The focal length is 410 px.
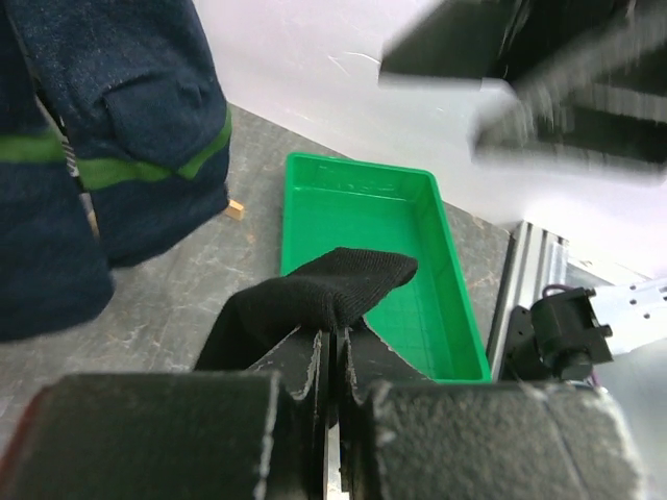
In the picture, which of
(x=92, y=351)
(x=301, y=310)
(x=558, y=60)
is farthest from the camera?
(x=92, y=351)

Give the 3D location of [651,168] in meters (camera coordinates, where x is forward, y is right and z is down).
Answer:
(0.154, 0.119, -0.032)

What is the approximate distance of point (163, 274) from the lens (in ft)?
1.726

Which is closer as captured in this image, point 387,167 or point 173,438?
point 173,438

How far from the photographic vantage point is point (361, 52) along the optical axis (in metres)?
0.668

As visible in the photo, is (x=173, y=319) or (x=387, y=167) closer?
(x=173, y=319)

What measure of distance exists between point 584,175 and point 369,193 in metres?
0.350

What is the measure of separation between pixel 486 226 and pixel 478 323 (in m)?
0.209

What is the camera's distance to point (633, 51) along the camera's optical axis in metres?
0.127

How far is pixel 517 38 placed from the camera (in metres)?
0.208

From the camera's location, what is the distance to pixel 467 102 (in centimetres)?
65.0

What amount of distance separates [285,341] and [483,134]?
9.4cm

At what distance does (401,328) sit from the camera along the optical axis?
0.552 m

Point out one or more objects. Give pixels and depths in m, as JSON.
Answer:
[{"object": "black sock", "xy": [328, 293], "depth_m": 0.106}]

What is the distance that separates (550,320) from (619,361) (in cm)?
24.4

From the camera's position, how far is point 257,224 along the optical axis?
0.613 m

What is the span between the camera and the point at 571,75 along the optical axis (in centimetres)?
12.9

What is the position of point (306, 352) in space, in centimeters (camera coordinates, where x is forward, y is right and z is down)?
(9.0, -0.7, 2.2)
